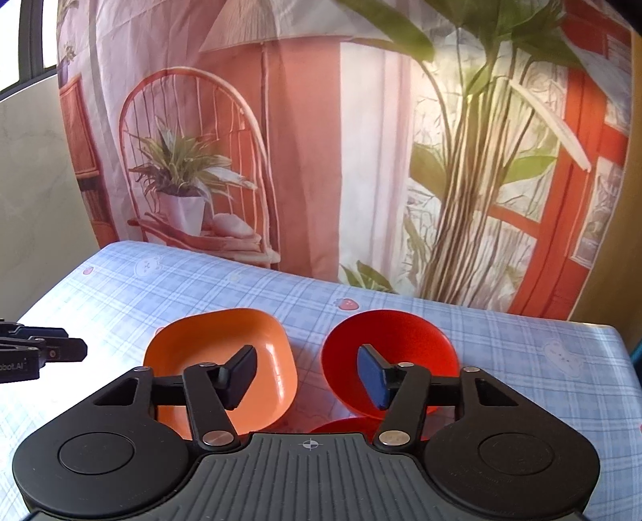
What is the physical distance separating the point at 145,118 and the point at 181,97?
0.411 feet

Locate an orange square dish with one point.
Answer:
(225, 341)

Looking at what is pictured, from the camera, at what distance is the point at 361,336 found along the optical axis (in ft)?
0.929

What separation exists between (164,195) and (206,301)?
33.3cm

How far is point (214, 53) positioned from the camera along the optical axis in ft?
1.139

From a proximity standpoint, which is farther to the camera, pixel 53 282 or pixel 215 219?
pixel 53 282

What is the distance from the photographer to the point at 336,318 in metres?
0.355

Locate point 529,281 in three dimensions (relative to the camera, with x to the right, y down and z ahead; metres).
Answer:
(0.314, 0.002, 0.343)

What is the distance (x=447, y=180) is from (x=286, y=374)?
0.302m

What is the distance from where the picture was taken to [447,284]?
1.407ft

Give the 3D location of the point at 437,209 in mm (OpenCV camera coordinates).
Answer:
(173, -95, 370)

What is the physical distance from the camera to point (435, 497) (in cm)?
3.8

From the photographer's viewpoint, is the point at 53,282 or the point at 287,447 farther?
the point at 53,282

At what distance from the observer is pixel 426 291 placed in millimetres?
456

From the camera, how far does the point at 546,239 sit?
12.02 inches

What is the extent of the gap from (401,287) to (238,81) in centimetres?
41.2

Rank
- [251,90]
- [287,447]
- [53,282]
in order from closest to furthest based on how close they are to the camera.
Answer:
[287,447] → [251,90] → [53,282]

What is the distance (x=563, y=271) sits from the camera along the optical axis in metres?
0.307
